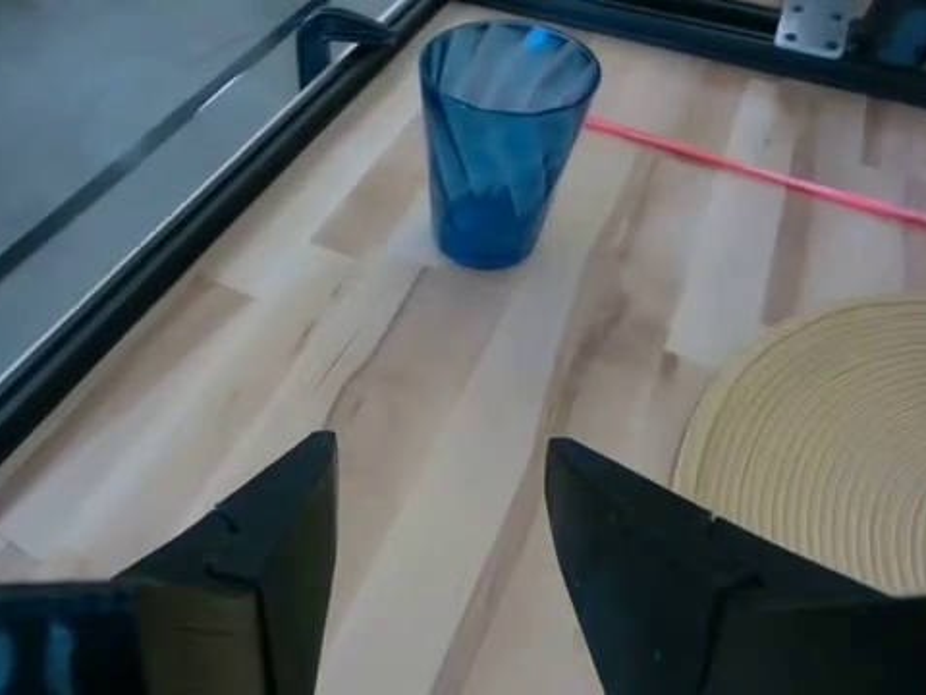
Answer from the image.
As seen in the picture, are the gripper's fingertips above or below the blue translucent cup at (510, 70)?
below

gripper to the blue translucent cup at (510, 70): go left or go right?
right

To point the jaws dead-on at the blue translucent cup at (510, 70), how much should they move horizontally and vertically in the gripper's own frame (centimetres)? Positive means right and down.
5.3, -8.5

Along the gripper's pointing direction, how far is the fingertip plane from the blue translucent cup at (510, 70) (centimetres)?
27.9

